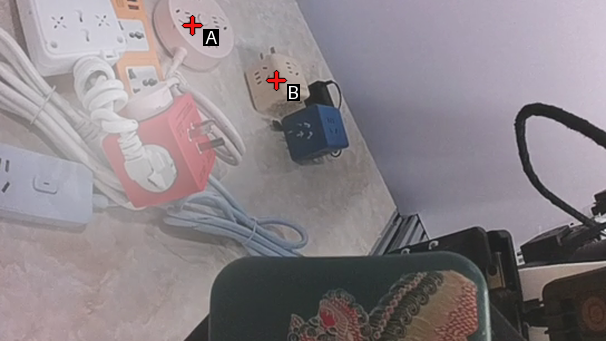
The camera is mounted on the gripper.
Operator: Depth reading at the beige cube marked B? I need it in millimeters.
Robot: Approximately 469 mm.
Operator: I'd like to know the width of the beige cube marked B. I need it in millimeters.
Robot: Approximately 76 mm.
